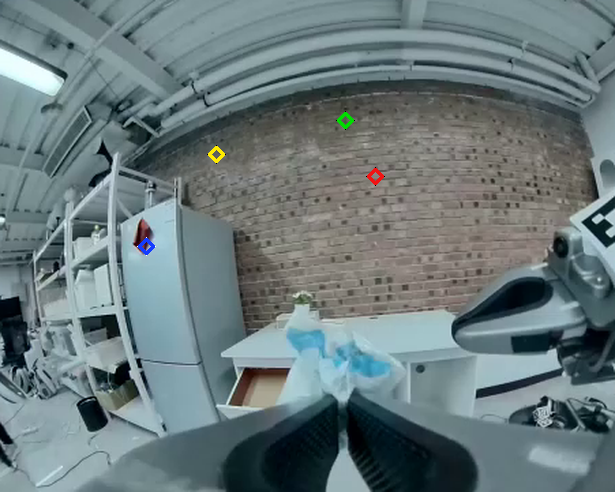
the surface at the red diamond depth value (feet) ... 4.3
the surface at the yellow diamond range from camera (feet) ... 5.4
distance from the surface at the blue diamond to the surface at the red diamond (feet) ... 4.6
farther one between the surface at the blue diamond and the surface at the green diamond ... surface at the green diamond
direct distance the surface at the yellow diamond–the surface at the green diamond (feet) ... 3.4
